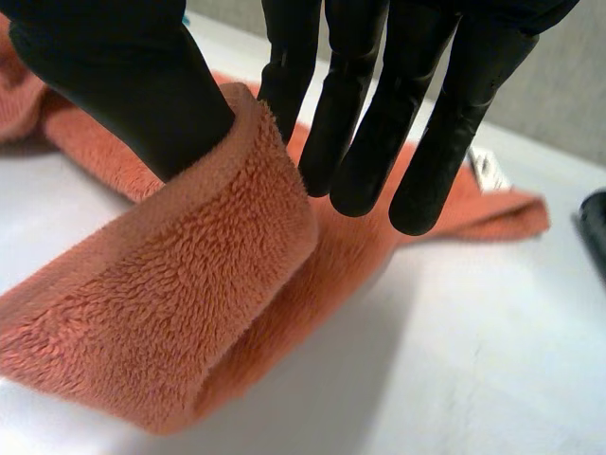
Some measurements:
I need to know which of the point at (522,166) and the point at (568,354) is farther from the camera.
The point at (522,166).
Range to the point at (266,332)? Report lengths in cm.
15.8 cm.
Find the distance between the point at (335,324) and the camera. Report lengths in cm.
17.6 cm.
